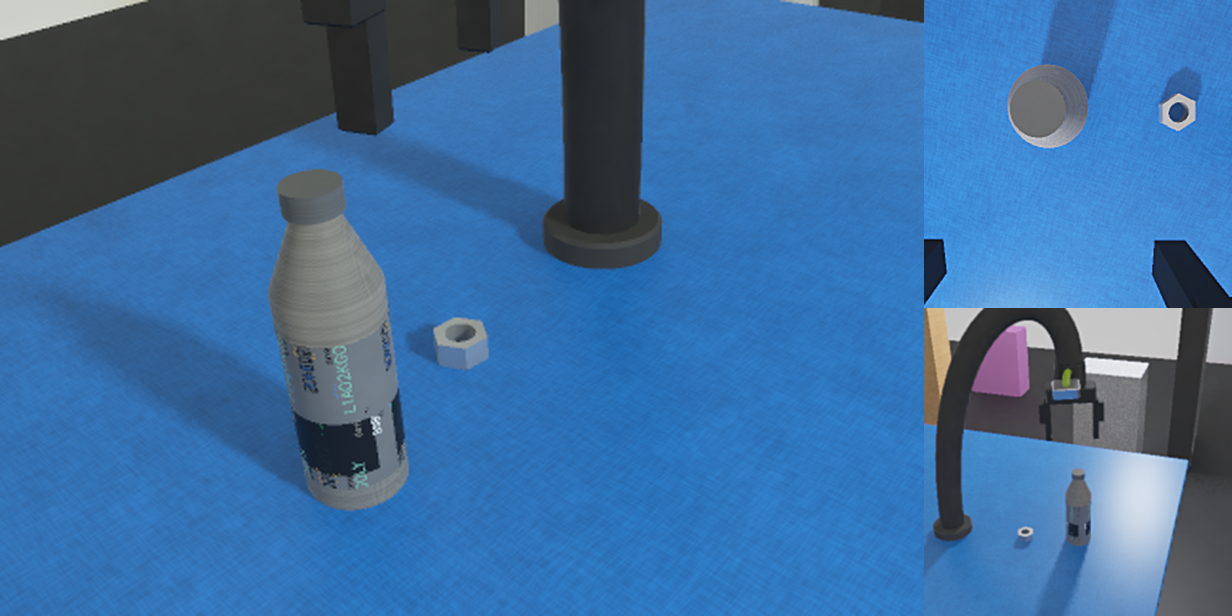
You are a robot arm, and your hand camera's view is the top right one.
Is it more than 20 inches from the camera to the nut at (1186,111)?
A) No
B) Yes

A

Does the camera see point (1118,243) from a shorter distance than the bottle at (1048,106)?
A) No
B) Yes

A

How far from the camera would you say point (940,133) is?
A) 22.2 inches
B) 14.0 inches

B

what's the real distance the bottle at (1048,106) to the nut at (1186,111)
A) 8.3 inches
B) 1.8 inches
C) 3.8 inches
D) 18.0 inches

A

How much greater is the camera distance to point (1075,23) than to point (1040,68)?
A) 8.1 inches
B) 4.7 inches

B

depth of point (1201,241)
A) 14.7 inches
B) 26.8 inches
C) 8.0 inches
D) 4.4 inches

A

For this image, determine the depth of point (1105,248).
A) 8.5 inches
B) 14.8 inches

B

